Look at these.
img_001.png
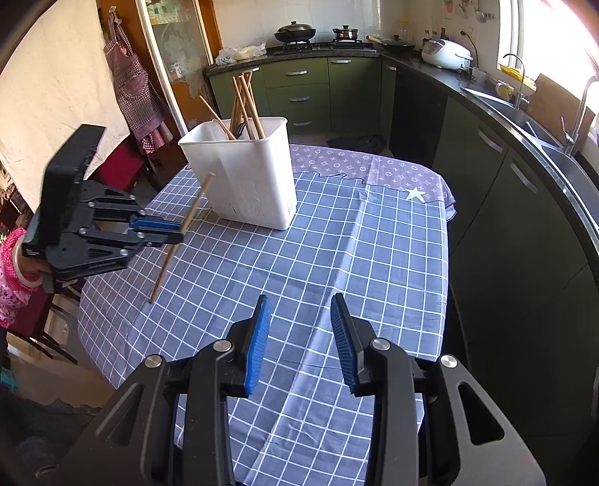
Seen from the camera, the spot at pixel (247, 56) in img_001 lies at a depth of 130.6 cm.
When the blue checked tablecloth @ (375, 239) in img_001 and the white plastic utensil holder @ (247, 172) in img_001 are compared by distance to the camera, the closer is the white plastic utensil holder.
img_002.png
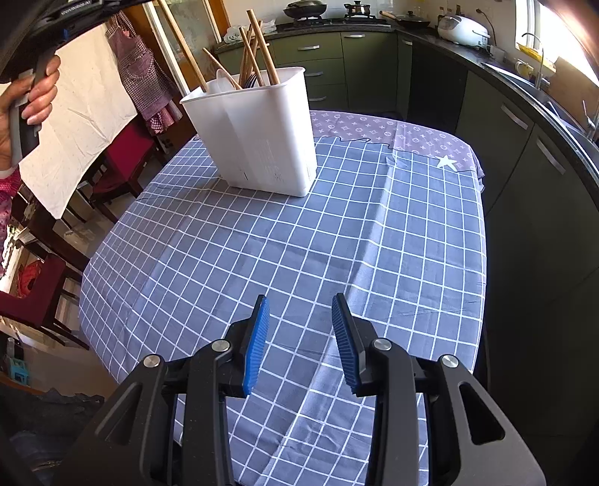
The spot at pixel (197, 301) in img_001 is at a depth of 29.4 cm.
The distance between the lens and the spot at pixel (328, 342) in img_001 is 24.6 cm.
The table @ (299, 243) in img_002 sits 26.3 cm from the camera.
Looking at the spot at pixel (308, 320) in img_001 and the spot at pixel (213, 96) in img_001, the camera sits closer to the spot at pixel (308, 320) in img_001.
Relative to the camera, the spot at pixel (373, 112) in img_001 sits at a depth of 155.2 cm.
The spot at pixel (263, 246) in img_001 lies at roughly 33.6 cm from the camera.
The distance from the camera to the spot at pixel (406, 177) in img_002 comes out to 28.8 cm.
